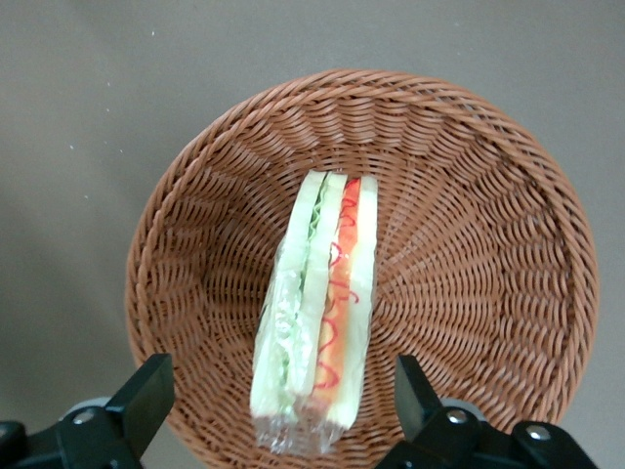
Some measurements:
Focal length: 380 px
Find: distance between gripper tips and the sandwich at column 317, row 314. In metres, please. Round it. 0.03
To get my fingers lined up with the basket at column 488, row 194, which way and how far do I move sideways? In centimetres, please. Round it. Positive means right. 13
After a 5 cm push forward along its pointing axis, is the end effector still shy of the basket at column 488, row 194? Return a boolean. True
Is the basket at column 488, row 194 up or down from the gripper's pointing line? up
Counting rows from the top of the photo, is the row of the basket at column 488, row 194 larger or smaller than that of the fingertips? Smaller
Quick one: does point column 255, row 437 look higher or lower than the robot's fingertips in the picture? Lower
